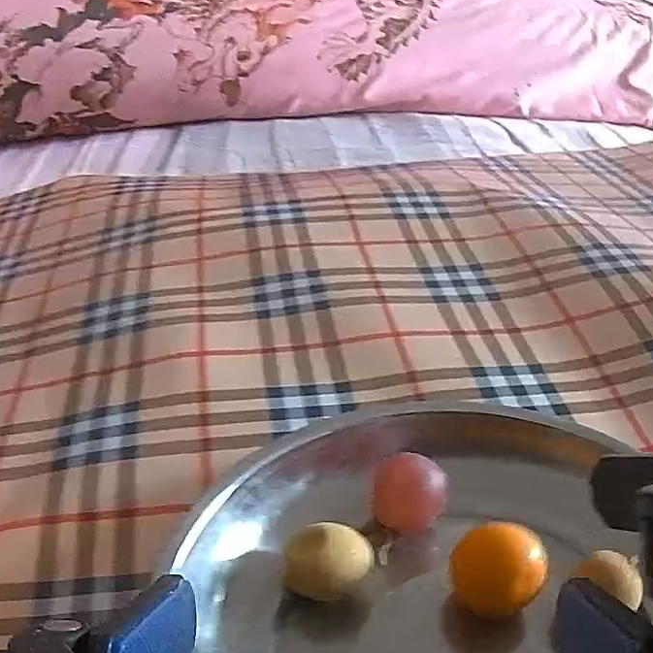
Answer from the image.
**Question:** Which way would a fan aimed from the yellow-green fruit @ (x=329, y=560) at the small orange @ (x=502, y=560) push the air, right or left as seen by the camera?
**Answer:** right

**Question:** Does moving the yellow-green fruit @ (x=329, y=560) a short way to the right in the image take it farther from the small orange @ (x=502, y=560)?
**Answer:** no

